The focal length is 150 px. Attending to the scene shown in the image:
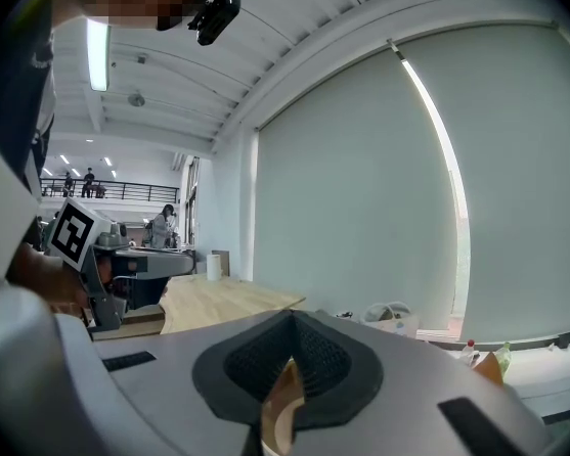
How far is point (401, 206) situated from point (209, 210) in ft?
8.741

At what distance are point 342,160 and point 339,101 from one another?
0.543m

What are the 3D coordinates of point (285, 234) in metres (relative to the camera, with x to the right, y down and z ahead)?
(0.000, 0.060, 1.424)

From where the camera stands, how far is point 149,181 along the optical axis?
5.667 m

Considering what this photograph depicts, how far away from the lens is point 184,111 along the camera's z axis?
172.4cm

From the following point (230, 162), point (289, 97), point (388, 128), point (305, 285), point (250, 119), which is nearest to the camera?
point (388, 128)

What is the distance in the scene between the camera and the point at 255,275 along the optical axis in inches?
69.05

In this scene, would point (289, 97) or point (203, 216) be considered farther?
point (203, 216)

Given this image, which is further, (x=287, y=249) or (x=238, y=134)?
(x=238, y=134)

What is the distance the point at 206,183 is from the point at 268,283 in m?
2.357

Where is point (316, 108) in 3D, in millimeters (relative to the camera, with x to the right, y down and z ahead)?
(275, -1076, 1200)

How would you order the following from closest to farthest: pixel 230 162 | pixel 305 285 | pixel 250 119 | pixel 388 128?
pixel 388 128
pixel 305 285
pixel 250 119
pixel 230 162

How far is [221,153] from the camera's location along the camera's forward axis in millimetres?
2293

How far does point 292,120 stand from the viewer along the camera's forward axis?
4.659 ft

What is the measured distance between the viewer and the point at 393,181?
0.785 m

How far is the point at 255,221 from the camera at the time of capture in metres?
1.786

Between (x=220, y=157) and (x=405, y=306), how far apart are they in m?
2.842

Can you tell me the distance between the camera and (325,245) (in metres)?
1.109

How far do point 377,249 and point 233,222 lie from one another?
148.5 centimetres

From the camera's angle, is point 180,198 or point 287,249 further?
point 180,198

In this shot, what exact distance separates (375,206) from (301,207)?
0.595m

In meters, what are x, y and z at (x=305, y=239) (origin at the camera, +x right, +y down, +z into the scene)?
(0.166, 0.095, 1.251)

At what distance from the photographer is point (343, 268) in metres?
0.999
